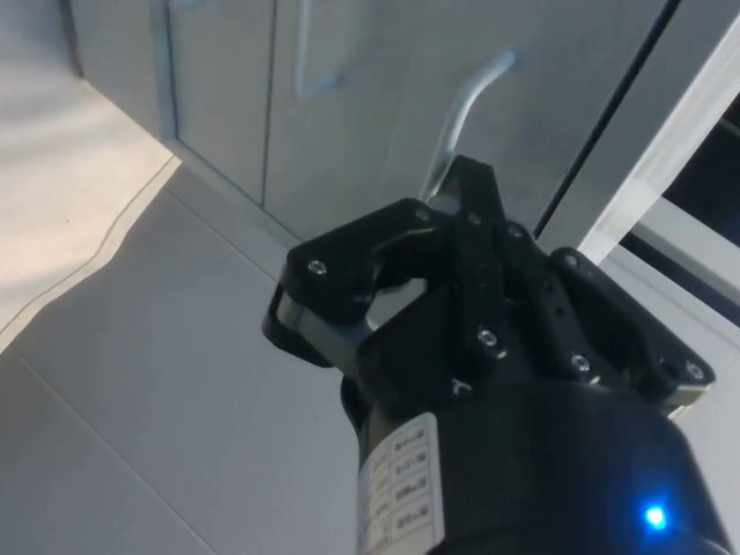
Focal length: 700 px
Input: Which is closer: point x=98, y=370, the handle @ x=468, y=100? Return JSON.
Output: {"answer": "handle @ x=468, y=100"}
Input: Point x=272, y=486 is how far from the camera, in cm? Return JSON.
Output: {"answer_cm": 116.4}
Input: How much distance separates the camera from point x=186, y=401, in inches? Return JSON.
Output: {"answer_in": 47.5}
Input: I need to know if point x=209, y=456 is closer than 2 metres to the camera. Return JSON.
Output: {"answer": true}
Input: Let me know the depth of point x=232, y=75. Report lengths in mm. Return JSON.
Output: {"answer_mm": 365}
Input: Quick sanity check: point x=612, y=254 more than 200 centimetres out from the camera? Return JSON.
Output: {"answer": false}
